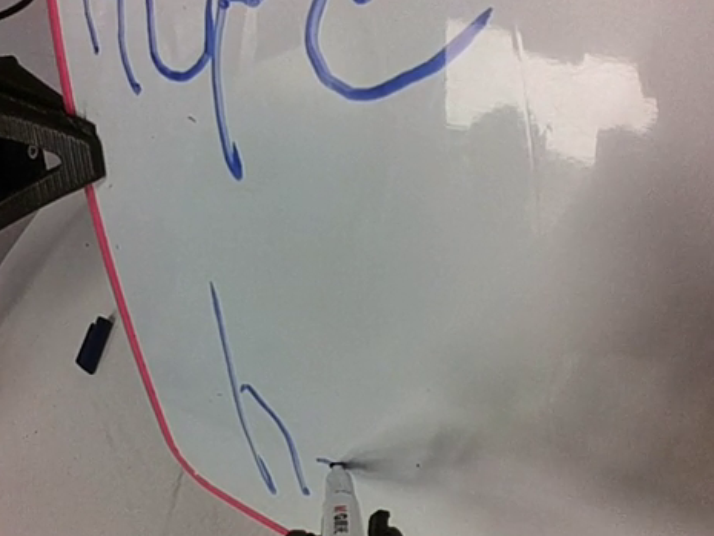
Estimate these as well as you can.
pixel (516, 234)/pixel (295, 208) closer to camera: Pixel (516, 234).
lens-to-white marker seen at (340, 507) distance: 0.089 m.
the whiteboard seen at (552, 303) depth estimate: 0.094 m.
